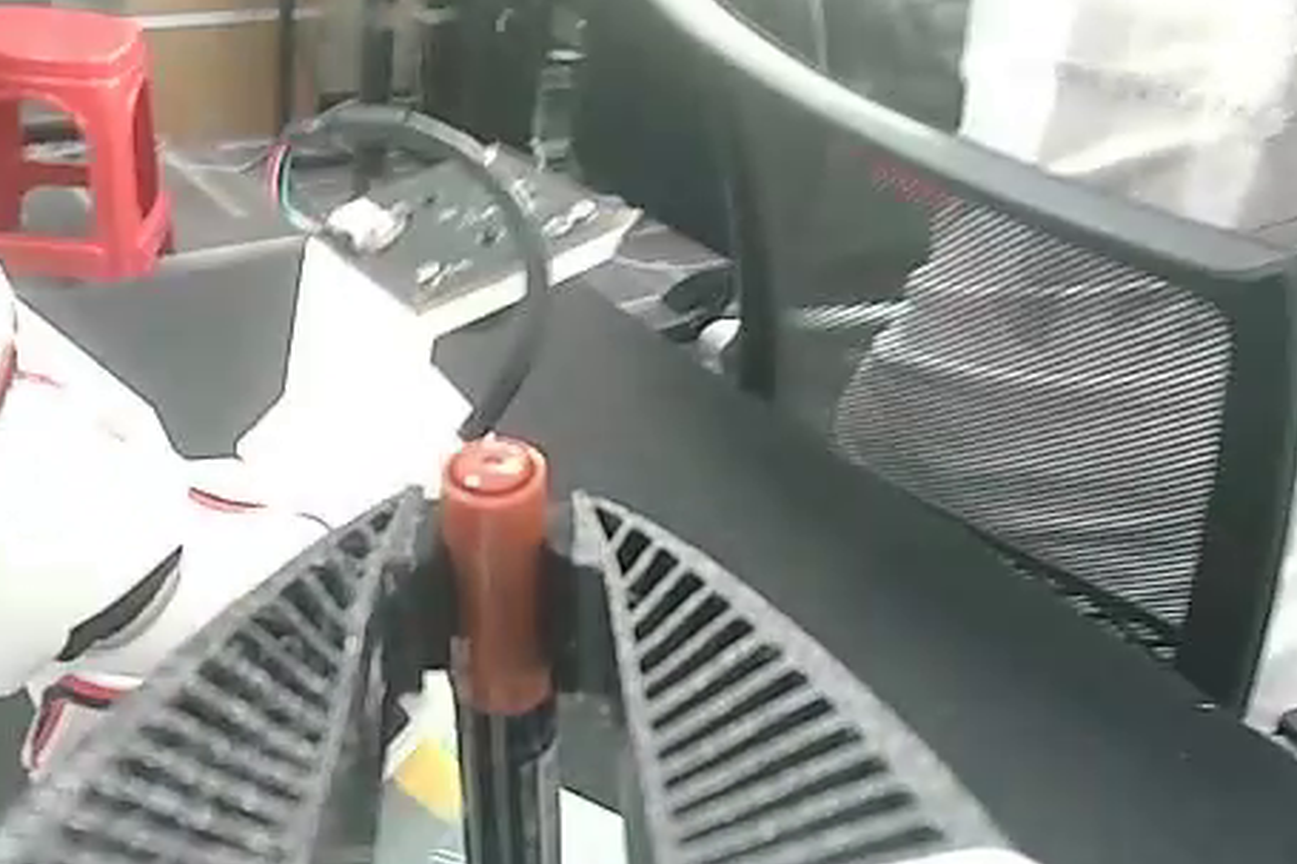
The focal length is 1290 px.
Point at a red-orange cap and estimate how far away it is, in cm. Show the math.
Position in the image: (497, 617)
Endpoints: (497, 437), (497, 714)
Apparent size = 714 - 437 = 277 px
True size ≈ 3.0 cm
Distance from the camera = focal length · true size / apparent size = 1290 · 3.0 / 277 = 14.0 cm
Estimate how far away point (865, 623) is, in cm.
53.4
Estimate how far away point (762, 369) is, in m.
0.827
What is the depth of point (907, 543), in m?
0.585
